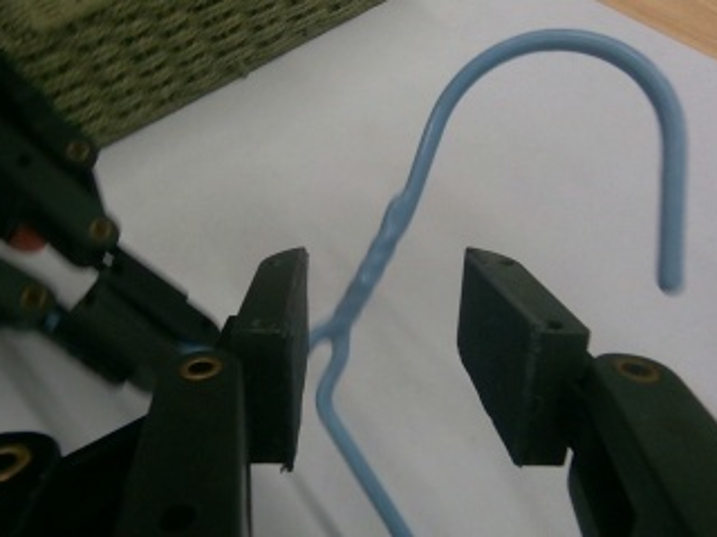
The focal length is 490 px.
<question>Can you tell me whether the curved hook at (x=585, y=45) or the surface at (x=498, y=361) is closer to the camera? Reply in plain English.</question>
<answer>The closer one is the surface at (x=498, y=361).</answer>
<question>The surface at (x=238, y=289): less than 100 mm from camera? Return a boolean.</question>
<answer>false</answer>
<question>What distance separates the surface at (x=552, y=155) from the camera? Report lengths in millimeters. Reply in plain English.</question>
<answer>Maybe 254 mm.</answer>
<question>Camera-to-surface at (x=202, y=151) range? Report lengths in millimeters. Reply in plain English.</question>
<answer>The camera is 272 mm from the surface at (x=202, y=151).</answer>
<question>How far back from the lens is the surface at (x=261, y=159)? Report lengths in millimeters. Reply in plain English.</question>
<answer>266 mm from the camera.</answer>
